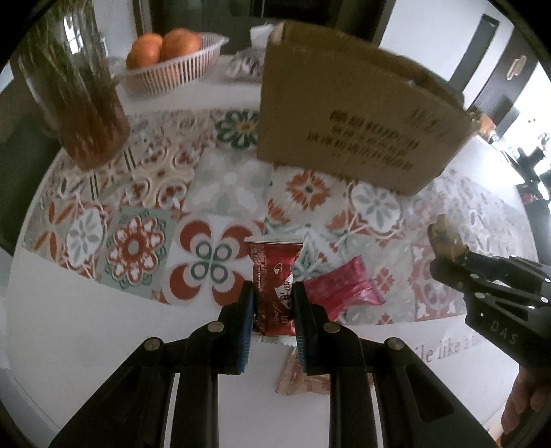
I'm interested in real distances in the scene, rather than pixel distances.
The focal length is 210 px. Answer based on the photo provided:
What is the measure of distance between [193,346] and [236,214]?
0.544 ft

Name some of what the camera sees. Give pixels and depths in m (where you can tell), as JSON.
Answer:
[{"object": "bright red pouch", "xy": [343, 287], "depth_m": 0.174}, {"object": "pale pink packet", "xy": [302, 377]}, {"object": "patterned tablecloth", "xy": [138, 241], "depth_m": 0.196}, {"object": "clear bag", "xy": [246, 64]}, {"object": "dark red snack packet", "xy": [273, 275], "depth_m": 0.109}]

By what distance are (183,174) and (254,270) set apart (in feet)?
0.60

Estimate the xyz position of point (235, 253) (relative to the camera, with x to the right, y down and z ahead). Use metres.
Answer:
(-0.036, 0.019, 0.203)

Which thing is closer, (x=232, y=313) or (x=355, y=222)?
(x=232, y=313)

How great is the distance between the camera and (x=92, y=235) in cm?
19.1

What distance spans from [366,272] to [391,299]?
4.5 cm

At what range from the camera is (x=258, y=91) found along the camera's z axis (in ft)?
1.06

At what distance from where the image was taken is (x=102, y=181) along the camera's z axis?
221mm

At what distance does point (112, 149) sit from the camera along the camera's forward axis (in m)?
0.24

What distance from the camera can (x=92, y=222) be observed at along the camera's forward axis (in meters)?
0.20

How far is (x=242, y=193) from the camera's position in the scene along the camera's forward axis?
231mm

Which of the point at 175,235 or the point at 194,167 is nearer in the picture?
the point at 175,235

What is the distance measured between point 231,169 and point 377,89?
182 mm

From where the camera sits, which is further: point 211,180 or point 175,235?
point 211,180

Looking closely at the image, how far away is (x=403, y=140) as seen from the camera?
17.2cm

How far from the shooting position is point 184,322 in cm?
17.2

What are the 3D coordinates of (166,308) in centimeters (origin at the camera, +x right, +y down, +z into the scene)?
(-10.1, 7.1, 17.4)
